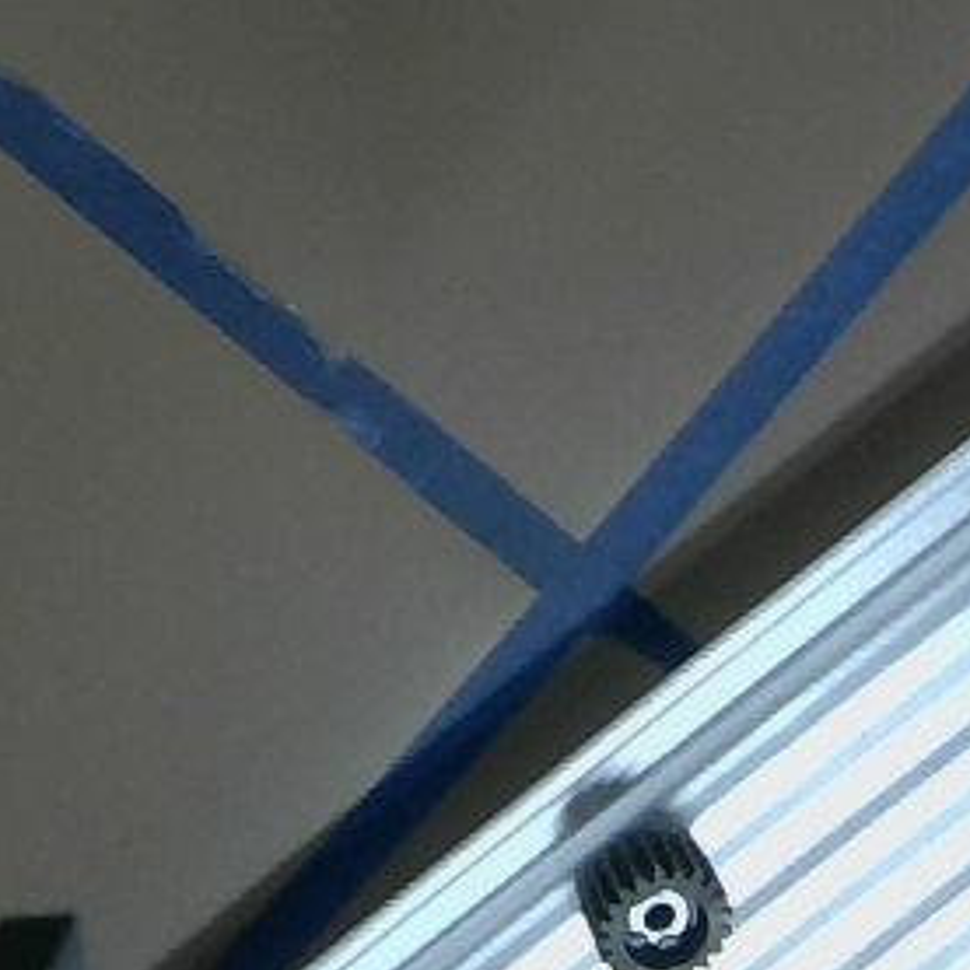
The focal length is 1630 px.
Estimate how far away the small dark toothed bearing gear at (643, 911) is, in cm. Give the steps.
Real size ≈ 2.0 cm
Edges: (598, 939), (712, 871)
Size in the image = √((712 − 598)² + (939 − 871)²) = 133 px
Depth = focal length × real size / size in the image = 1630 × 2.0 / 133 = 24.5 cm
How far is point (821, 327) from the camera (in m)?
0.252
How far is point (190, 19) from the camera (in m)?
0.236
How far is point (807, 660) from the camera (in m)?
0.257
